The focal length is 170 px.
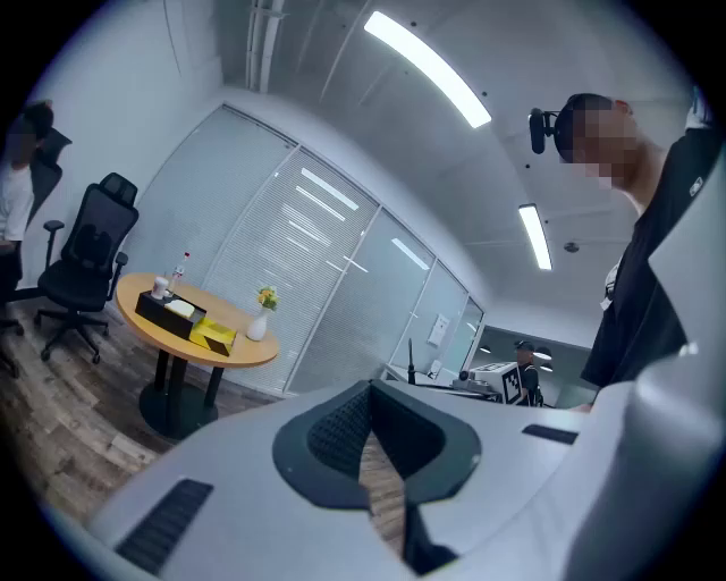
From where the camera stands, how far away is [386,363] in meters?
2.086

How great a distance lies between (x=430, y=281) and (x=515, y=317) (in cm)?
227.7

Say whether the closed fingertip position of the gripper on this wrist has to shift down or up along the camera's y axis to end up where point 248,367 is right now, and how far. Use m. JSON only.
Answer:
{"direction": "down", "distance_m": 0.272}

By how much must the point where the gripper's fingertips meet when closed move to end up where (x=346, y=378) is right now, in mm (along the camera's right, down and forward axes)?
(-221, 963, 1752)

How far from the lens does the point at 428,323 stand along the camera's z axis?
92.88 inches

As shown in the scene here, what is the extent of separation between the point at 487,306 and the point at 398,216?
280.3cm

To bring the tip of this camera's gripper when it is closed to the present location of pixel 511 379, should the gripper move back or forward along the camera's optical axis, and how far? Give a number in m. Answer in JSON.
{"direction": "forward", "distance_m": 0.085}

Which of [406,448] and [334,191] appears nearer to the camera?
[406,448]

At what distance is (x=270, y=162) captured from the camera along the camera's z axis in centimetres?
130.7

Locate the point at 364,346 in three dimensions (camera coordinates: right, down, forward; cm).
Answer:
(-0.2, 64.3, 192.8)

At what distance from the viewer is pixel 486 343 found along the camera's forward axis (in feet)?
10.254

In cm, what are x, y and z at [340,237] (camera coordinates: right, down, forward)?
(-24.5, -54.9, 169.7)

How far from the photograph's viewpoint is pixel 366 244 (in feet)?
6.001

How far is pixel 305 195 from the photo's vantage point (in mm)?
1499

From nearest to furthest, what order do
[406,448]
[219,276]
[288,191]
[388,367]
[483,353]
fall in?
1. [406,448]
2. [219,276]
3. [288,191]
4. [388,367]
5. [483,353]

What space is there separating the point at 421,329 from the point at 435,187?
82.36 inches

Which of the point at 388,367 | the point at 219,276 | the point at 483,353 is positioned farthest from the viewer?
the point at 483,353

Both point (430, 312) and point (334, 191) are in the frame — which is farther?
point (430, 312)

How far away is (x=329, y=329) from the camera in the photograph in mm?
1728

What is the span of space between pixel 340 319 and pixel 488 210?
2762mm

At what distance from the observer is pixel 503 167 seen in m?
1.601

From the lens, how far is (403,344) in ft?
7.154

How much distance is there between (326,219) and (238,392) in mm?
1876

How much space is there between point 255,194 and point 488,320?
171.52 inches

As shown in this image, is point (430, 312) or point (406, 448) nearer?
point (406, 448)

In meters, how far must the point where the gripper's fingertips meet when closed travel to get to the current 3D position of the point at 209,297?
1.491

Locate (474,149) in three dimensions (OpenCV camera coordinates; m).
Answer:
(1.409, -1.828, 1.591)
